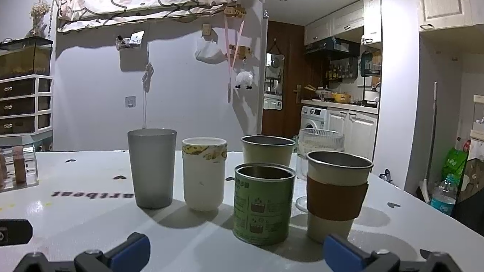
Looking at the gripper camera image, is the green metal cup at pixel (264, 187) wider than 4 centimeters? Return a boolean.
True
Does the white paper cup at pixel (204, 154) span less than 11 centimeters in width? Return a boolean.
True
